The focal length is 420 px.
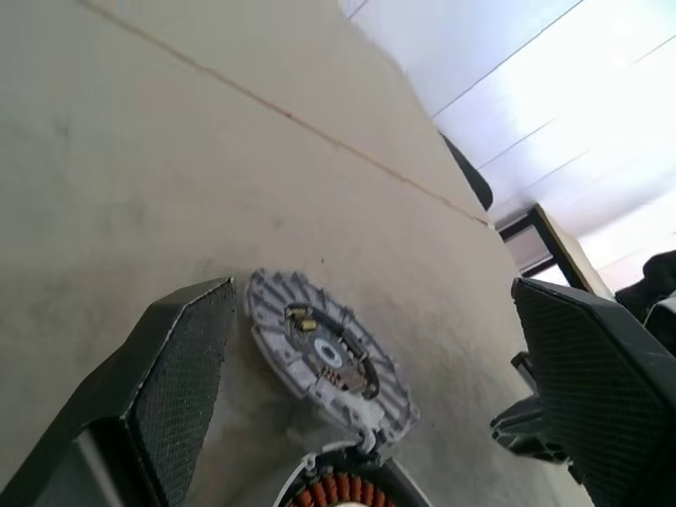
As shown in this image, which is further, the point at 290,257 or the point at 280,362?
the point at 290,257

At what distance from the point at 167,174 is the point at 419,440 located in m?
0.181

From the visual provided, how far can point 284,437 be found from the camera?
0.150m

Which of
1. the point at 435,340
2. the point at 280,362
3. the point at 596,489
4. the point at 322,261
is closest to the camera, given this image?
the point at 596,489

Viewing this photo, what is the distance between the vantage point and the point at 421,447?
21.7 cm

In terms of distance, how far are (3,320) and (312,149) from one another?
0.228 metres

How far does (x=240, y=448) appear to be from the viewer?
13.3 centimetres

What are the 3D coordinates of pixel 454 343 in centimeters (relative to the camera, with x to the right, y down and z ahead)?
(9.0, 6.8, 31.9)

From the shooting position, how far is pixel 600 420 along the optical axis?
7.0cm

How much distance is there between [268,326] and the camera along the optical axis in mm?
154

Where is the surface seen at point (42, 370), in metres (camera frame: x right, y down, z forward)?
(-0.075, 0.029, 0.104)

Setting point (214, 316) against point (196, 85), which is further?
point (196, 85)

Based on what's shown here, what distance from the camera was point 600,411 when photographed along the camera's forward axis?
7.0 centimetres

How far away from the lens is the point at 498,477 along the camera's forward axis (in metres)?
0.260

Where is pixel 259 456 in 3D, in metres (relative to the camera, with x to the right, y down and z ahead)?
(-0.026, 0.067, 0.136)

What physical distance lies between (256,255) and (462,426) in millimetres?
172

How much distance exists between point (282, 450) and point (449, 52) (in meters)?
0.893

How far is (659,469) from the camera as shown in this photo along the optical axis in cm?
5.9

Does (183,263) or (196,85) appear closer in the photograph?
(183,263)

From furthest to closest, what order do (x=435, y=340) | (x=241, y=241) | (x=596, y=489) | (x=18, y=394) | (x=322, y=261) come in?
1. (x=435, y=340)
2. (x=322, y=261)
3. (x=241, y=241)
4. (x=18, y=394)
5. (x=596, y=489)

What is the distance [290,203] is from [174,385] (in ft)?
0.586

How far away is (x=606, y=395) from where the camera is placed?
68 mm

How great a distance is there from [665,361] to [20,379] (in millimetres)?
133
